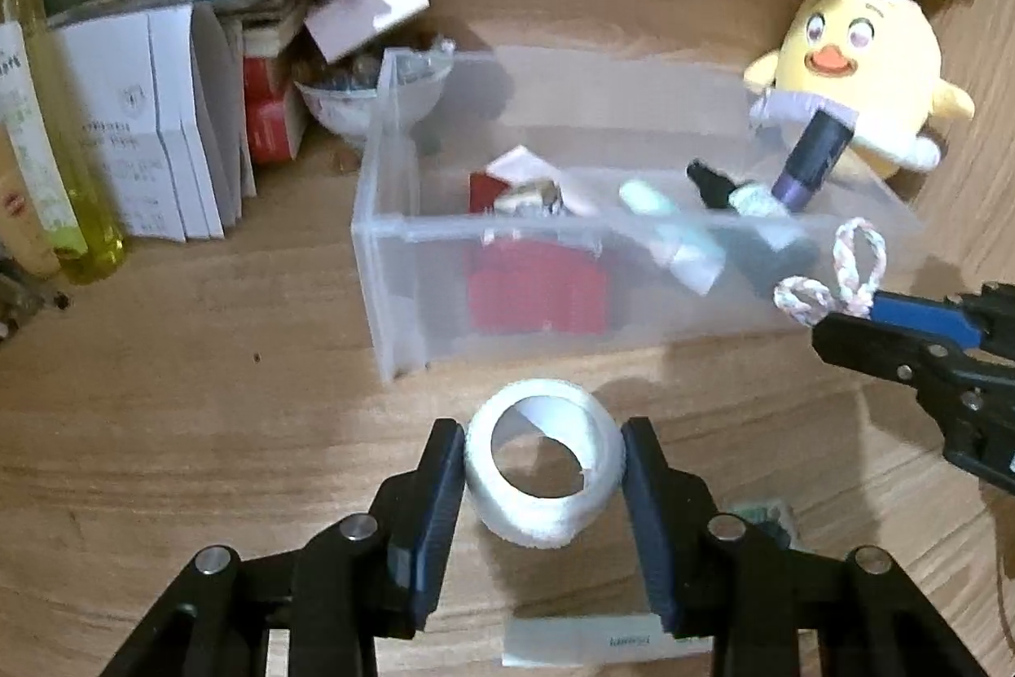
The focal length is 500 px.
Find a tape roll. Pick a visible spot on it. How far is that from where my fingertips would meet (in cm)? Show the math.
Where the fingertips would meet: pixel (542, 436), depth ≈ 13.1 cm
Tape roll: pixel (560, 411), depth ≈ 12.4 cm
Ahead = object depth − fingertip depth = 12.4 − 13.1 = -0.7 cm
Right of the fingertips ≈ 0.4 cm
Down from the fingertips ≈ -0.9 cm
Total distance = √(ahead² + right² + down²) = √((-0.7)² + 0.4² + (-0.9)²) = 1.2 cm
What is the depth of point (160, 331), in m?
0.190
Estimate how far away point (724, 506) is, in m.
0.171
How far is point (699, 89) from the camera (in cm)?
29.3
